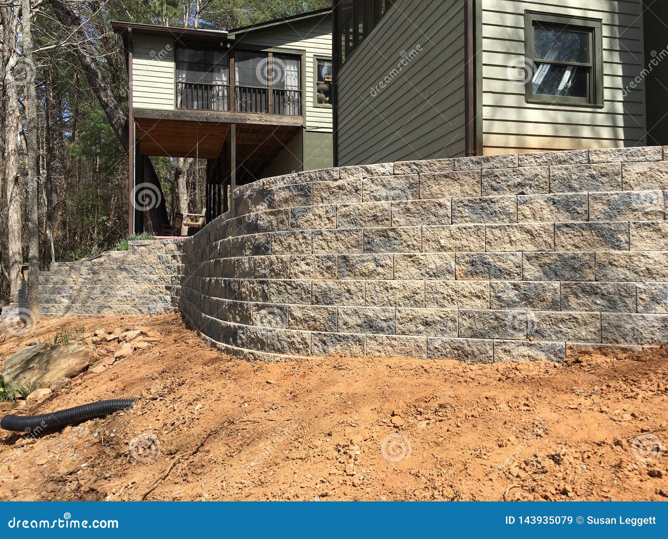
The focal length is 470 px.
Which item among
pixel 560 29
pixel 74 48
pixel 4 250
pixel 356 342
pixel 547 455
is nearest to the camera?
pixel 547 455

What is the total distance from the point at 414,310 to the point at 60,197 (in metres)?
25.4

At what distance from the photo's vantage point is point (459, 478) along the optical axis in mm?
3100

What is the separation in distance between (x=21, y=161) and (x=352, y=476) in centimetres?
2195

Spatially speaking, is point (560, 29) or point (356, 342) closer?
point (356, 342)

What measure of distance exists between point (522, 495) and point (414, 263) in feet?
7.60

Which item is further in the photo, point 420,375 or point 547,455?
point 420,375

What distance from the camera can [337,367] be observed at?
15.4 ft

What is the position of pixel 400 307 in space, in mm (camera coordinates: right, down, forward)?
(664, 377, 4648)

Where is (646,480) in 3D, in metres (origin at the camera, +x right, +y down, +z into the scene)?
(1.87, 1.26, 2.79)

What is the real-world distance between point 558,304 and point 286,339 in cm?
275

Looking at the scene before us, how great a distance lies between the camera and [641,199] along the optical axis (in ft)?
13.4

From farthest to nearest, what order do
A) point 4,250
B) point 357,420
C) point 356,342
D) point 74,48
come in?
point 4,250, point 74,48, point 356,342, point 357,420

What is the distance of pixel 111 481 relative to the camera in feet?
13.5

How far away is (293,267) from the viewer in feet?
17.0

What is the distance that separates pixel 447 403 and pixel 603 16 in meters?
6.16

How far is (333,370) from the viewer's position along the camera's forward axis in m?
4.64

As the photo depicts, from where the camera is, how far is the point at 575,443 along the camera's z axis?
3174mm

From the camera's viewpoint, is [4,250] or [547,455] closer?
[547,455]

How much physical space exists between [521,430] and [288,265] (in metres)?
2.89

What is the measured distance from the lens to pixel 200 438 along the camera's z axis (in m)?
4.32

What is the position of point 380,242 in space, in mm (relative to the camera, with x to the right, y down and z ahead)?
(486, -283, 4816)

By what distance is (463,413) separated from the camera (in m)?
3.71
